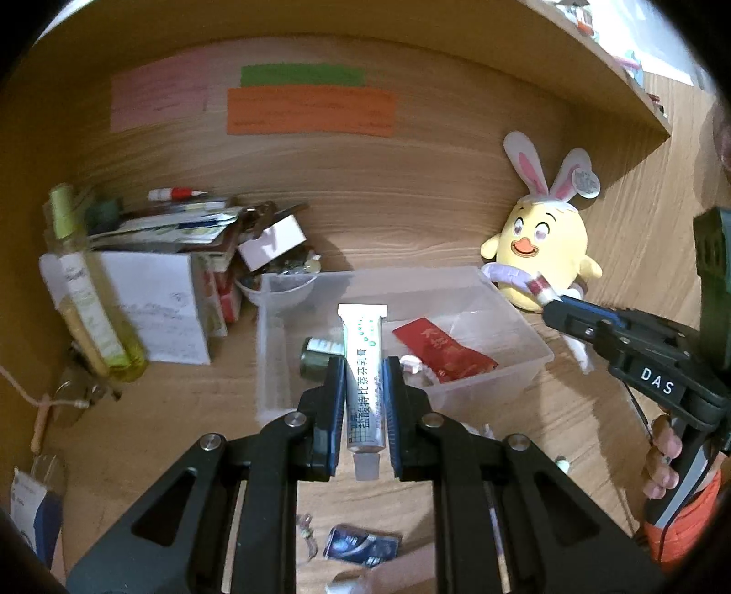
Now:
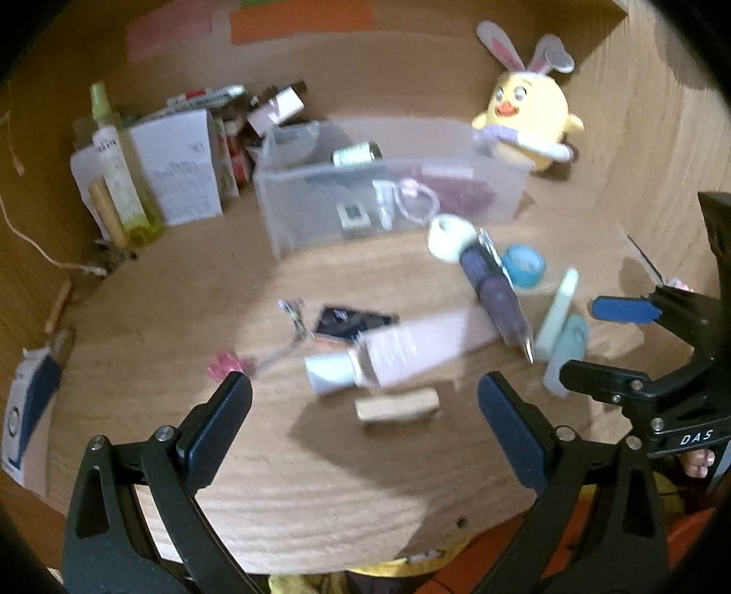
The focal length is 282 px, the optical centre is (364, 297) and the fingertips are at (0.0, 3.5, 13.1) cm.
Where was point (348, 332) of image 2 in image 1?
[358, 556]
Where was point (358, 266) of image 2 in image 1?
[364, 478]
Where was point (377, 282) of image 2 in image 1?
[382, 498]
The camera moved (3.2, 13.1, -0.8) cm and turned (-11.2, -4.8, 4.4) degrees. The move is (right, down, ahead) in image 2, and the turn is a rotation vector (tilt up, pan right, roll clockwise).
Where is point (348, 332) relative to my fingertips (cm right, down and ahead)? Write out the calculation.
In image 1: (358, 556)
Lens distortion: too large to triangulate
Depth by eye: about 17.5 cm
Right of the camera = (x - centre x) * depth / focal length = (348 - 364) * 17.5 / 282 = -1.0 cm
Down from the camera = (y - centre y) * depth / focal length = (332 - 297) * 17.5 / 282 = 2.2 cm
From the fingertips = (right, down, depth) - fingertips = (-1.0, 2.2, 17.5) - (0.0, 3.5, 13.1) = (-1.0, -1.3, 4.4) cm
Would the fingertips close on that exact spot? no
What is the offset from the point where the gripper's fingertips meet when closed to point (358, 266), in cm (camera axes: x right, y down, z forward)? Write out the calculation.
In image 1: (364, 478)
Lens distortion: too large to triangulate
Depth by eye: about 22.7 cm
Right of the camera = (x - centre x) * depth / focal length = (358 - 364) * 22.7 / 282 = -0.5 cm
Down from the camera = (y - centre y) * depth / focal length = (266 - 297) * 22.7 / 282 = -2.5 cm
From the fingertips = (right, down, depth) - fingertips = (-0.5, -2.5, 22.7) - (0.0, 3.5, 13.1) = (-0.5, -6.0, 9.6) cm
Would the fingertips close on that exact spot? no
